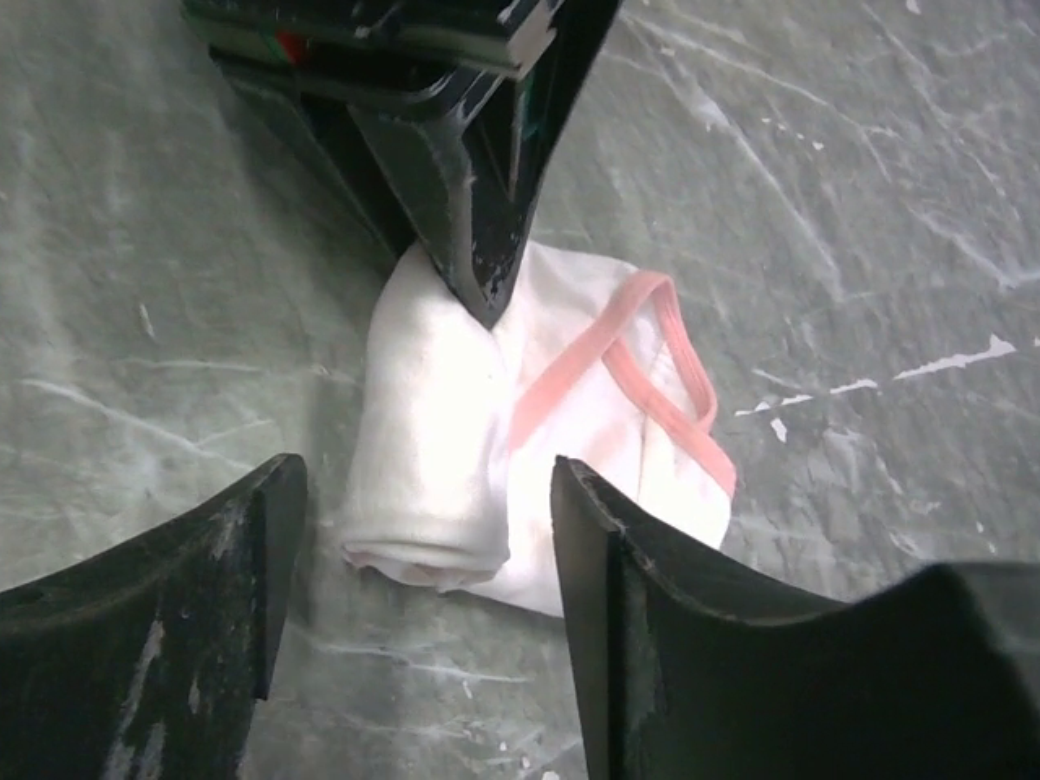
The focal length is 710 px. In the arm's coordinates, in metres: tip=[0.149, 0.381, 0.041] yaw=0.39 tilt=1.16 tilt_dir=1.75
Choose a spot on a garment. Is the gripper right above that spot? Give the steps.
Garment: at (574, 382)
Going straight down, the gripper lands at: (415, 479)
Offset right in the picture ≈ 0.058 m
Offset up in the picture ≈ 0.033 m
Picture right, in the arm's axes = (cos(yaw), sin(yaw)) = (cos(0.39), sin(0.39)) = (0.925, 0.380)
Picture up, in the arm's axes = (-sin(yaw), cos(yaw)) = (-0.380, 0.925)
Move = offset right · picture right + offset up · picture up = 0.058 · (0.925, 0.380) + 0.033 · (-0.380, 0.925) = (0.041, 0.053) m
New position = tip + move = (0.149, 0.381) + (0.041, 0.053) = (0.190, 0.434) m
Distance to move = √(0.041² + 0.053²) = 0.067 m
Lined up (within 0.02 m)? 0.067 ≥ 0.02, so no
